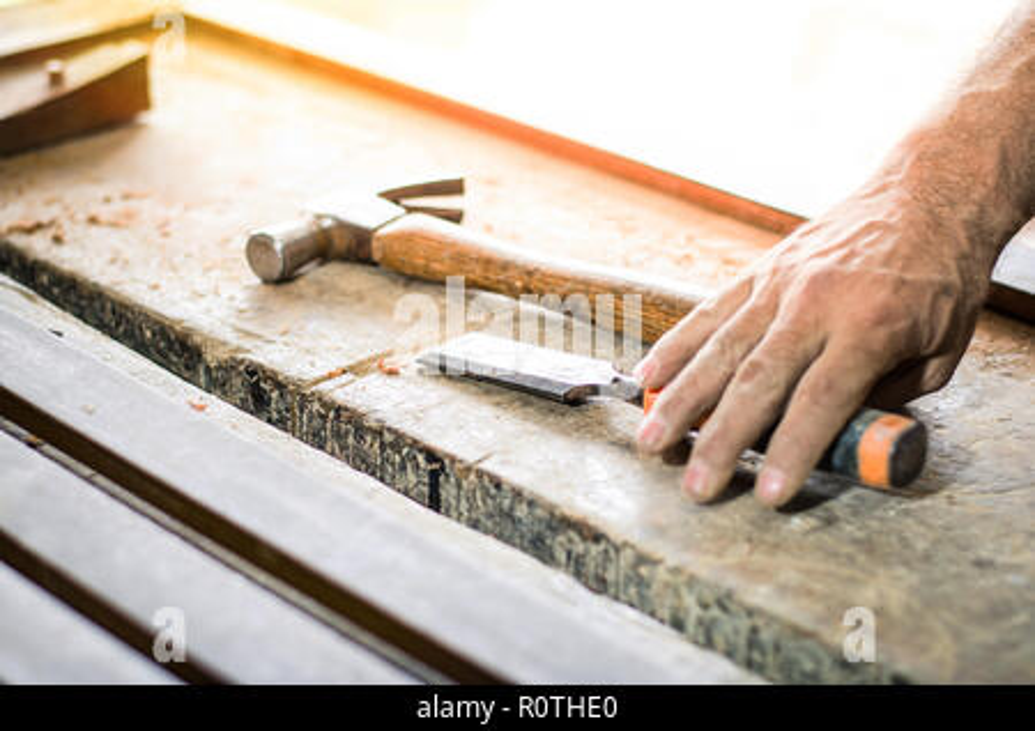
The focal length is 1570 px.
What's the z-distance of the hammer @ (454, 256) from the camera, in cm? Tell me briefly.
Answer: The hammer @ (454, 256) lies at roughly 85.1 centimetres from the camera.
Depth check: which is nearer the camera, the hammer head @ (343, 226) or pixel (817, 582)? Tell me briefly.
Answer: Of the hammer head @ (343, 226) and pixel (817, 582), the camera is closer to pixel (817, 582).
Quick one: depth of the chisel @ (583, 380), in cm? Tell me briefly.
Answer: The distance from the camera to the chisel @ (583, 380) is 75.6 centimetres.
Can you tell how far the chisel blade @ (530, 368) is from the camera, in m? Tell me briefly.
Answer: The camera is separated from the chisel blade @ (530, 368) by 0.767 metres.
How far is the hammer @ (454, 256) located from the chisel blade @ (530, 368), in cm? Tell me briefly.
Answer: Measured point to point, the hammer @ (454, 256) and the chisel blade @ (530, 368) are 11.2 centimetres apart.
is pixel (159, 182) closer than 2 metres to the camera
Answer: Yes.
